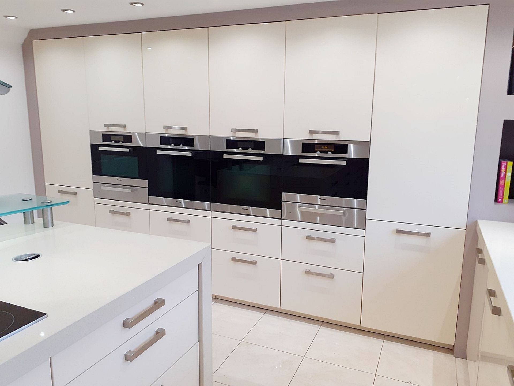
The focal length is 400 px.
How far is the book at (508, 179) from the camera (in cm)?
232.6
